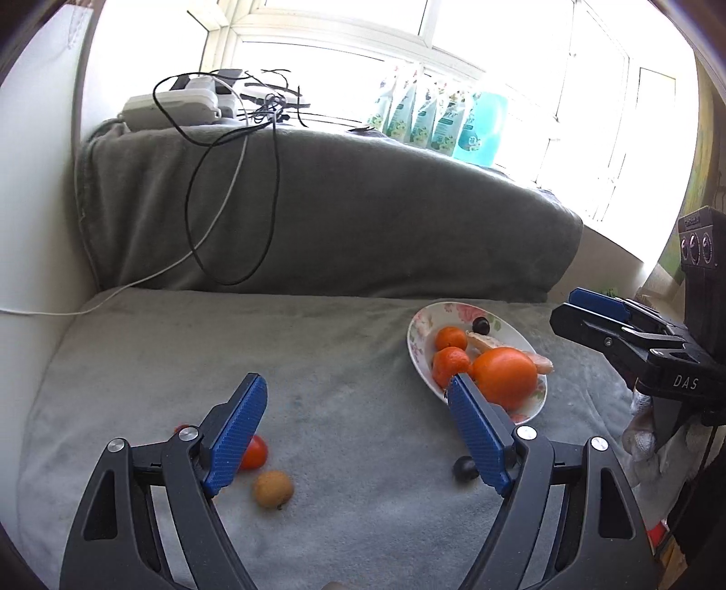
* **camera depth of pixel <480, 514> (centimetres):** 16
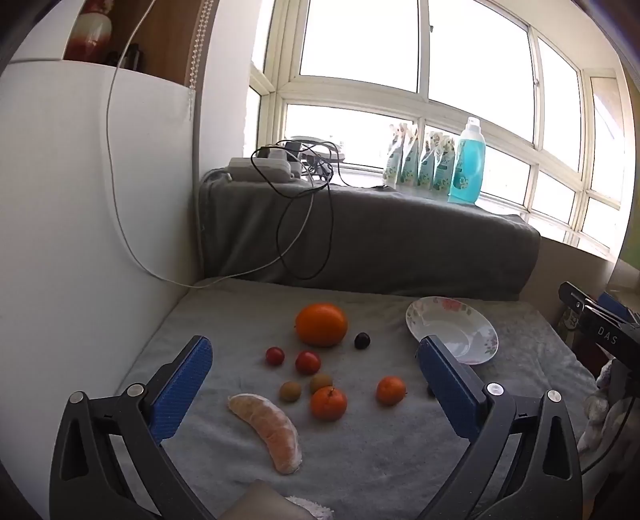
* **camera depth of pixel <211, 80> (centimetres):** 36
